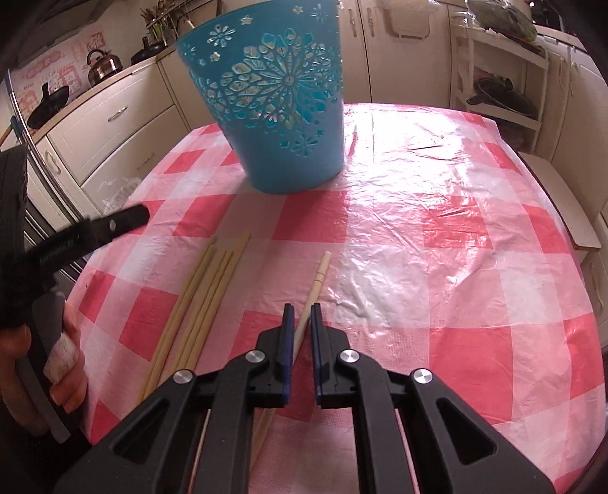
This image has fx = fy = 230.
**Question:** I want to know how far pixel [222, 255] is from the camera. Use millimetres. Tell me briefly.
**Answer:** Pixel [222, 255] sits 173 millimetres from the camera.

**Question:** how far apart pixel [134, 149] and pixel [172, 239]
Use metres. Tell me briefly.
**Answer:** The 3D distance between pixel [134, 149] and pixel [172, 239] comes to 1.159 metres.

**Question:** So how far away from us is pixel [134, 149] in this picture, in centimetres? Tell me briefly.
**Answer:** The camera sees pixel [134, 149] at a depth of 88.9 centimetres.

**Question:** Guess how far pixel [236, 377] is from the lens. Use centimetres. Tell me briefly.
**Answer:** The range from the camera to pixel [236, 377] is 6.6 centimetres.

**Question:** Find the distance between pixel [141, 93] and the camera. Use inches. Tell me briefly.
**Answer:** In this image, the depth of pixel [141, 93] is roughly 31.5 inches.

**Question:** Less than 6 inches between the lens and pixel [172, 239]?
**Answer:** No.

